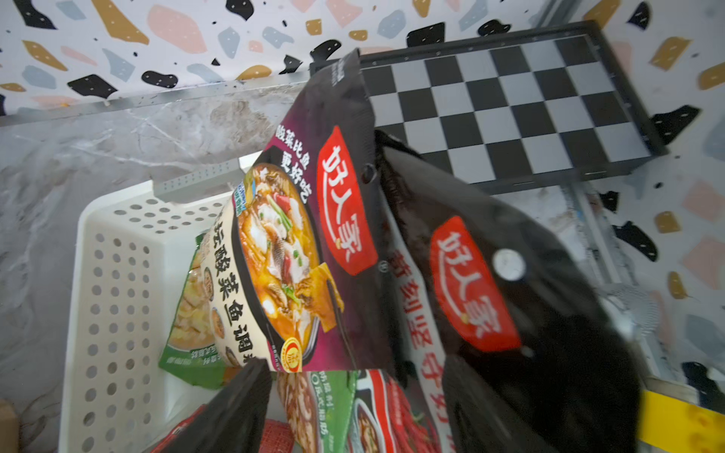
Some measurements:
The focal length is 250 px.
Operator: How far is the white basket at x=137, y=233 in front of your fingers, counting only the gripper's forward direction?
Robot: 0.166 m.
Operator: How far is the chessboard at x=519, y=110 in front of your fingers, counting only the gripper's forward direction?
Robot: 0.242 m.
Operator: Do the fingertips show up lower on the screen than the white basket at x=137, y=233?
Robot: Yes.
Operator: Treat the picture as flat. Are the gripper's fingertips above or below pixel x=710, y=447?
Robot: Above.
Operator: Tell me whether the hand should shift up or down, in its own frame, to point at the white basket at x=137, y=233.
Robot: Down.
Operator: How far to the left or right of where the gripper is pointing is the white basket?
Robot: 0.230 m left.
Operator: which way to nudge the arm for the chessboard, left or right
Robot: Right.
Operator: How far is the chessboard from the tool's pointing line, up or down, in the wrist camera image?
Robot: 0.069 m up.
